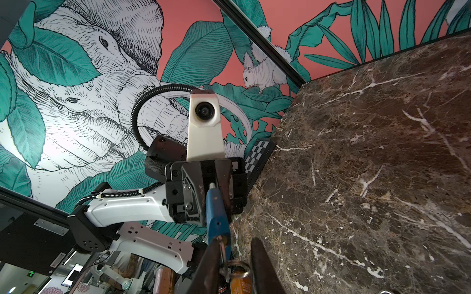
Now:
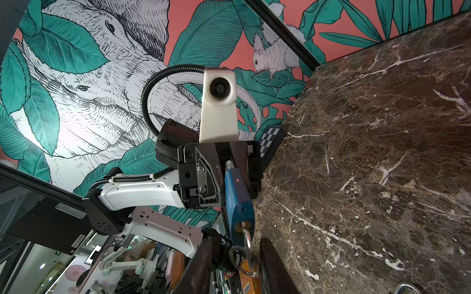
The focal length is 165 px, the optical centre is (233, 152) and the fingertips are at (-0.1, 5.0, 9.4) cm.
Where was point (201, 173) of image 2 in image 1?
[187, 191]
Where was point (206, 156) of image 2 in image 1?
[191, 176]
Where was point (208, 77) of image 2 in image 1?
[193, 101]
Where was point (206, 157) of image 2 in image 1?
[191, 177]
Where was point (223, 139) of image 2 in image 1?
[209, 157]
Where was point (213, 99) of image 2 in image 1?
[198, 121]
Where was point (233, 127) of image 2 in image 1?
[218, 145]
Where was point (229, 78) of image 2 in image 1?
[213, 102]
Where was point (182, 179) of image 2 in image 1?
[169, 197]
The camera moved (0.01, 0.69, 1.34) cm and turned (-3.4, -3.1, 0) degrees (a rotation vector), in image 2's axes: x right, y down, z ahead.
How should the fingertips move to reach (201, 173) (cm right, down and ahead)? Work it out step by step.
Same point in image 1: (187, 191)
Lens distortion: small
Without the rotation = (187, 191) rotated by (3.4, 3.1, 0) degrees = (197, 180)
Disparity in y = 180 - 173 = 7 px, too small to triangulate
Depth ≈ 17.7 cm
Right of the camera ≈ -3.4 cm
Down from the camera ≈ 2.1 cm
Offset = (right, down, depth) - fingertips = (-3.4, 2.1, 17.7) - (-0.1, 5.0, 9.4) = (-3.3, -2.9, 8.3) cm
Would the fingertips close on that exact spot? no
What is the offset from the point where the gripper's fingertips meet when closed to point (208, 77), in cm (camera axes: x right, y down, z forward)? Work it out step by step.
Same point in image 1: (193, 101)
Lens distortion: small, but non-square pixels can throw off triangulation
Depth ≈ 16.6 cm
Right of the camera ≈ -2.5 cm
Down from the camera ≈ -7.1 cm
Offset = (right, down, depth) - fingertips = (-2.5, -7.1, 16.6) - (-0.1, 5.0, 9.4) = (-2.4, -12.1, 7.2) cm
Would the fingertips close on that exact spot? no
